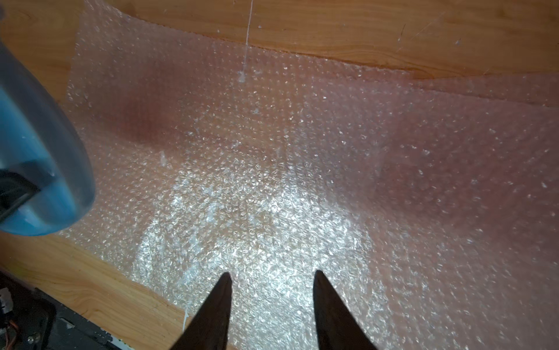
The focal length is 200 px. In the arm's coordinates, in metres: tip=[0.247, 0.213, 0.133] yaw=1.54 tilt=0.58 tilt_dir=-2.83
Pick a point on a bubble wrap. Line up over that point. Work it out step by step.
Bubble wrap: pixel (272, 152)
Going straight down, the gripper lands at: (298, 230)
Error right in the image ≈ -0.028 m
Error up in the image ≈ 0.080 m
Image right, in the arm's axes = (cos(yaw), sin(yaw)) = (cos(1.54), sin(1.54)) = (0.031, 1.000)
Image up, in the arm's axes = (-sin(yaw), cos(yaw)) = (-1.000, 0.031)
Move = error right * image right + error up * image up = -0.028 * (0.031, 1.000) + 0.080 * (-1.000, 0.031) = (-0.081, -0.026) m
Target = tip + move = (0.247, 0.213) + (-0.081, -0.026) = (0.166, 0.187) m
Length of the move = sqrt((-0.081)^2 + (-0.026)^2) = 0.085 m
Lined up before moving (within 0.02 m)? 0.085 >= 0.02, so no
